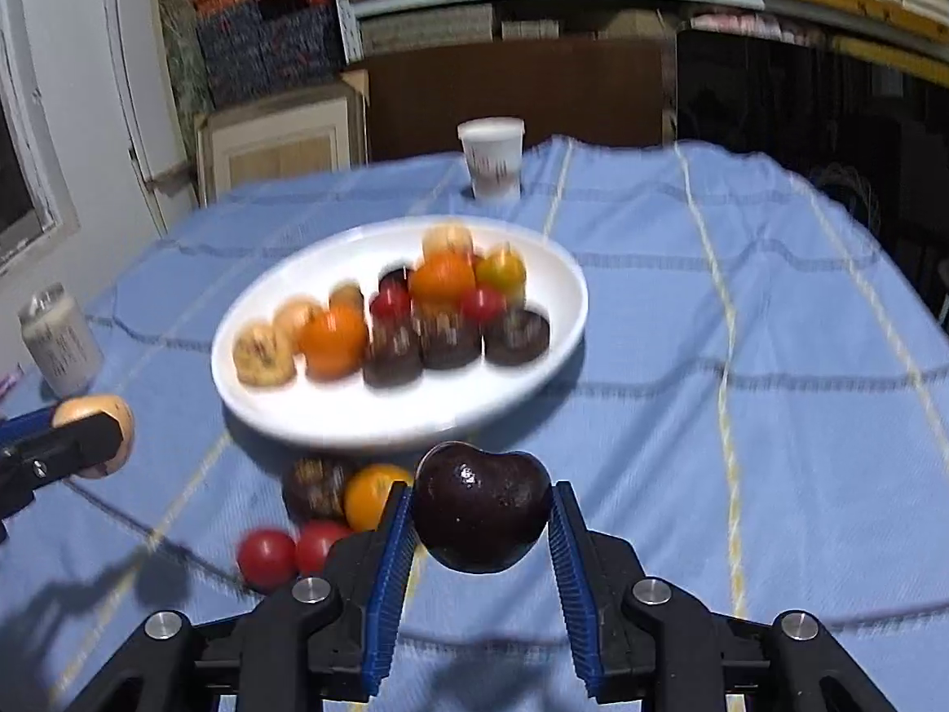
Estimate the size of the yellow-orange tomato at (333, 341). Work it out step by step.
Real size ≈ 4.3 cm
Opposite edges: (325, 310), (344, 376)
Size in the image = √((344 - 325)² + (376 - 310)²) = 69 px
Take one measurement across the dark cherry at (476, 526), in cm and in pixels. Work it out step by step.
Real size ≈ 2.8 cm
Opposite edges: (469, 572), (489, 454)
Size in the image = √((489 - 469)² + (572 - 454)²) = 120 px
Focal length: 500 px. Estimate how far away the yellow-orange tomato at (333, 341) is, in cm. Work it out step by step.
Depth = focal length · real size / size in the image = 500 · 4.3 / 69 = 31.2 cm
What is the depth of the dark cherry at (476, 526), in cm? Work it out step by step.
Depth = focal length · real size / size in the image = 500 · 2.8 / 120 = 11.7 cm
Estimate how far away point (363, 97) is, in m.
1.254
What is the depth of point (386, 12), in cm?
116.0
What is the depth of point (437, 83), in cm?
123.4
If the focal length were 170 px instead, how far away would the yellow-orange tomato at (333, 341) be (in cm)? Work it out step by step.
Depth = focal length · real size / size in the image = 170 · 4.3 / 69 = 10.6 cm
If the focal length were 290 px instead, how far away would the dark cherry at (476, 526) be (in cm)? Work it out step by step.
Depth = focal length · real size / size in the image = 290 · 2.8 / 120 = 6.8 cm
